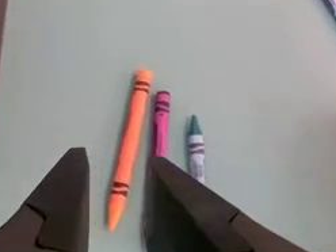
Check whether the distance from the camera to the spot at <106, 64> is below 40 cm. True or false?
true

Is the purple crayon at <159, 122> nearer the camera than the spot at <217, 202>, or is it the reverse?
the spot at <217, 202>

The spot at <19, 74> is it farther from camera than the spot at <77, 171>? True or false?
true

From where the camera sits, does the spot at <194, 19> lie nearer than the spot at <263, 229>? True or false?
false

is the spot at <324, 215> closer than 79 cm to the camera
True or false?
true

